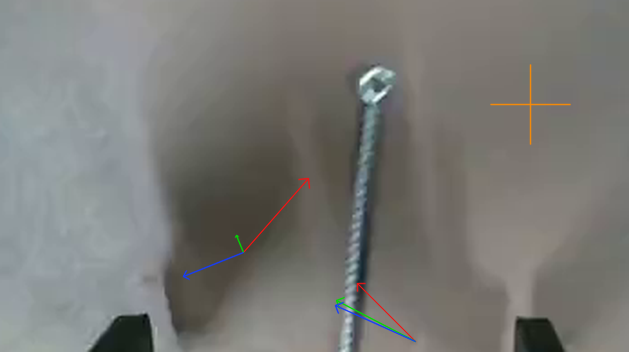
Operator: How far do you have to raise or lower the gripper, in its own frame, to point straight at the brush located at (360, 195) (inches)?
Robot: up by 1.3
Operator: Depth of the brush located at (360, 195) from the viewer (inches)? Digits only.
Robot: 5.8
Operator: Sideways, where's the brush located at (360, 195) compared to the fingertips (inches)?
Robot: right by 0.2
